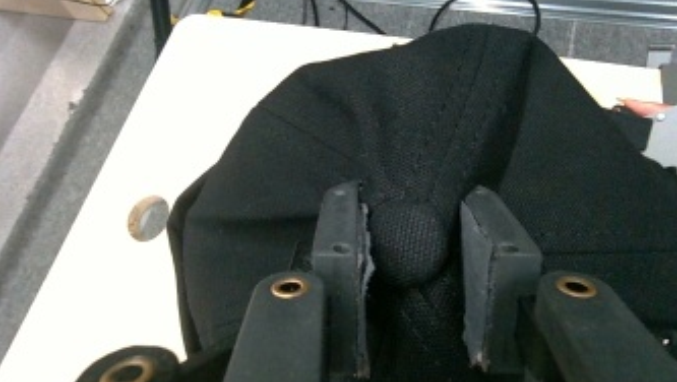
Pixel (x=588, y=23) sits 106 cm from the camera.
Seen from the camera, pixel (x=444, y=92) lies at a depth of 13 cm.
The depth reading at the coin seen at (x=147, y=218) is 46 cm.
